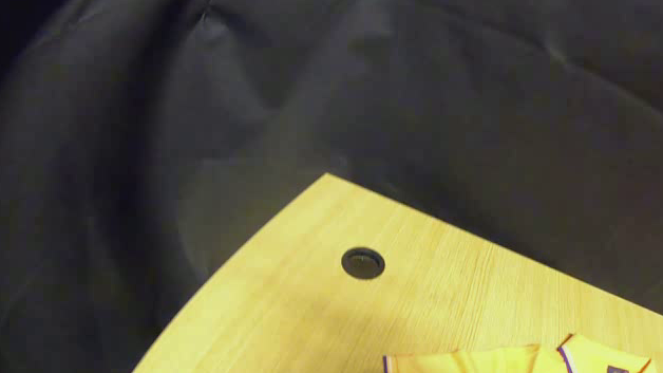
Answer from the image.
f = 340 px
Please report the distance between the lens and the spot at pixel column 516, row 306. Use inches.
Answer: 13.9 inches from the camera.
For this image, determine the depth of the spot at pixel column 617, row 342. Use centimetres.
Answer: Maybe 27.9 centimetres.
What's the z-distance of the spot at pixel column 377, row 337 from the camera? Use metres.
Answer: The camera is 0.317 metres from the spot at pixel column 377, row 337.
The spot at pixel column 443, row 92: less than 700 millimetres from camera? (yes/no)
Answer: Yes.
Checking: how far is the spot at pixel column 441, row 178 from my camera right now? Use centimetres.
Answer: The spot at pixel column 441, row 178 sits about 48.6 centimetres away.
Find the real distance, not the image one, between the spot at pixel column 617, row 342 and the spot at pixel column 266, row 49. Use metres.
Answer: They're about 0.730 metres apart.
